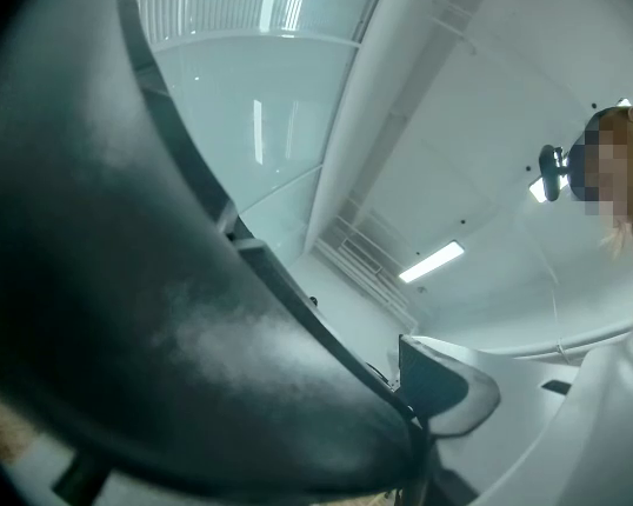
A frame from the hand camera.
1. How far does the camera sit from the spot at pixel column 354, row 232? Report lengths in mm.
3356mm.
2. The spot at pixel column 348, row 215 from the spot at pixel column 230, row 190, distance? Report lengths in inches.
100.1in.
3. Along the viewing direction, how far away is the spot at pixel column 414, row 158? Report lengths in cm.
184.1cm.
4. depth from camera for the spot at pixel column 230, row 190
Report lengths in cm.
104.8cm.
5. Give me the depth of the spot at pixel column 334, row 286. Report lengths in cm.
353.8cm.
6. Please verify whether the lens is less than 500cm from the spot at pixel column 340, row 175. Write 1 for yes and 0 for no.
1
